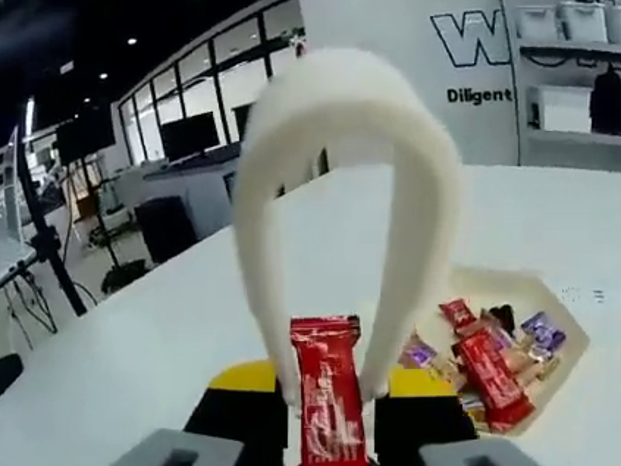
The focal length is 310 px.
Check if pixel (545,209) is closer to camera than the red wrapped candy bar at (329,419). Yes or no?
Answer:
No
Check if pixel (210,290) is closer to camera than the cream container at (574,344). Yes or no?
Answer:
No
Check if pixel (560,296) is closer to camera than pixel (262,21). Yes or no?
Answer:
Yes
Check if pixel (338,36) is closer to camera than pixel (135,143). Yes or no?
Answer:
Yes
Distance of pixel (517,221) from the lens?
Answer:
432 mm
